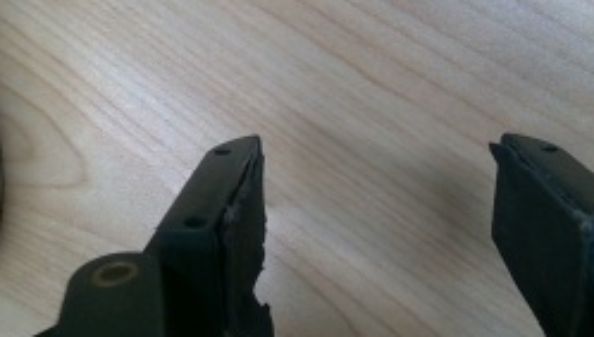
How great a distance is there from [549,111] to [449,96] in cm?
2.3

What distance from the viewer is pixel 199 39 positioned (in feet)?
0.388

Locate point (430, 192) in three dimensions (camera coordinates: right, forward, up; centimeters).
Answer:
(3.1, 11.9, -0.6)

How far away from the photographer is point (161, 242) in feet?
0.227

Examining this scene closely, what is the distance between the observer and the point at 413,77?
0.378ft

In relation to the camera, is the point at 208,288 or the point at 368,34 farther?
the point at 368,34

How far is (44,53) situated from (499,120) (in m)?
0.106

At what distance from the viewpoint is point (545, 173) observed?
0.077 metres

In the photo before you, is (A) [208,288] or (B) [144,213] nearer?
(A) [208,288]

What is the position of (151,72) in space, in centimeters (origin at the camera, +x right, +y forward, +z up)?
(-3.3, 12.0, 2.2)

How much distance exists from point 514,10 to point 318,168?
0.186 ft

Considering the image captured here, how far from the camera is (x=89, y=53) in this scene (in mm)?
121

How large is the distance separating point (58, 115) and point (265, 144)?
4.9 cm

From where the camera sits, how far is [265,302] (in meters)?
0.127

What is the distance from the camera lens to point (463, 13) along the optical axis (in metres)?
0.112

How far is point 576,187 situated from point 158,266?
2.31 inches

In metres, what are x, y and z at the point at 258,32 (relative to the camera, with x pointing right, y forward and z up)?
(-0.008, 0.117, 0.031)

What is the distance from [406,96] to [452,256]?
3.9cm

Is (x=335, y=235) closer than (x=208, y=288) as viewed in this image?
No

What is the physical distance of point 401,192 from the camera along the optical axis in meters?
0.120

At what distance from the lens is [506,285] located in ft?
0.396
